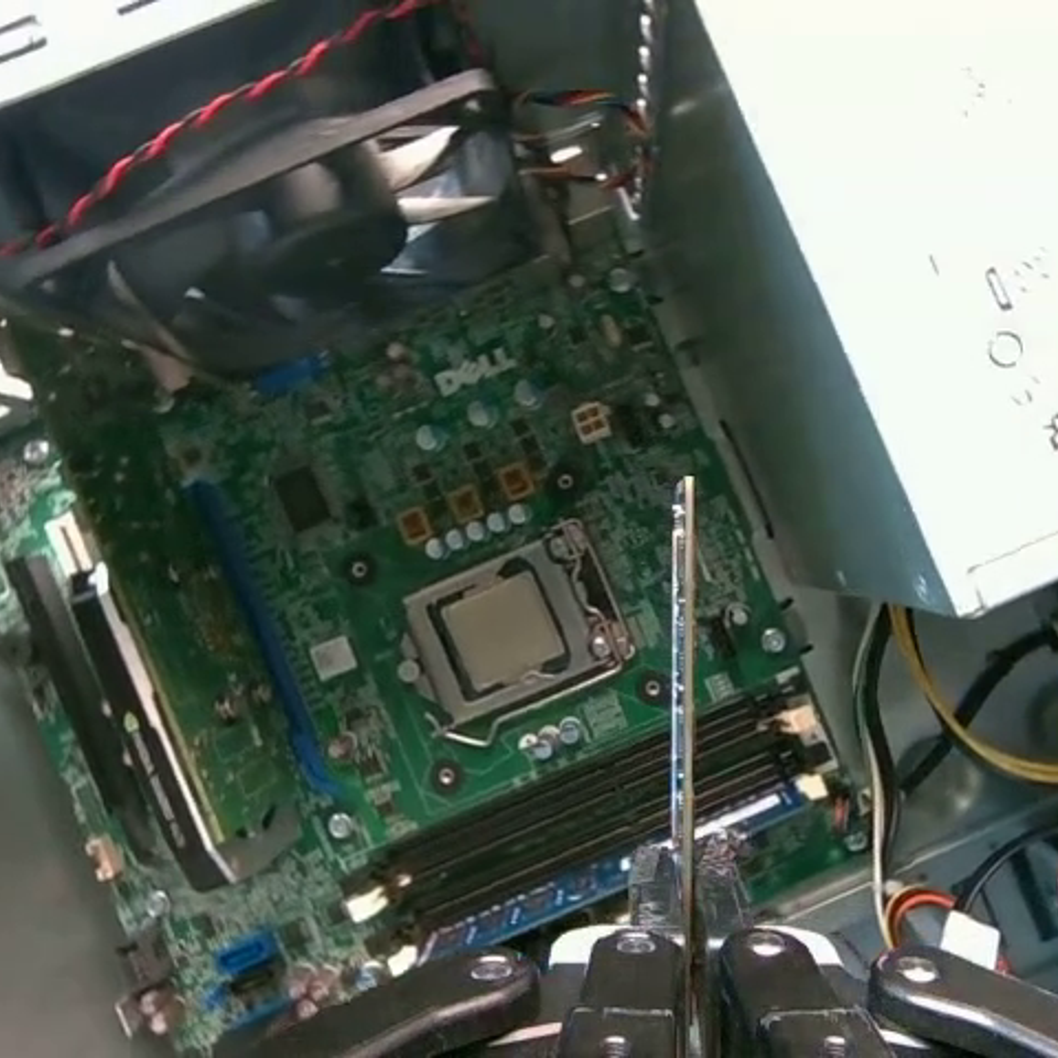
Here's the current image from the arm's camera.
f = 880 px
From the viewpoint of this photo, the motherboard is 29.4 cm away.
The physical width of the CPU socket comes out to 6.7 cm.
